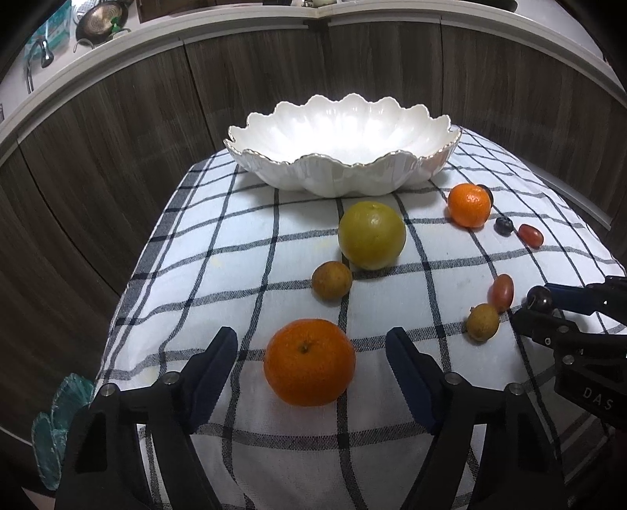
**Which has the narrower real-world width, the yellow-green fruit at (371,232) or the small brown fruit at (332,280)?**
The small brown fruit

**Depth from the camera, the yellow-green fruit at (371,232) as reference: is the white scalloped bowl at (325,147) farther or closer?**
Farther

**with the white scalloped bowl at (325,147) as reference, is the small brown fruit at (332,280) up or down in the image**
Down

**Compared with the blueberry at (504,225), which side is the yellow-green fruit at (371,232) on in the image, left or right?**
Left

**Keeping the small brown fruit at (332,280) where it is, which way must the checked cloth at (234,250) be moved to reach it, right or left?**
Right

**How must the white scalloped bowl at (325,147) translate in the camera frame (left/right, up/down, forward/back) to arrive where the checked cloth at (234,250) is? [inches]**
Left 3.5 in, down 6.5 in, back 4.9 in

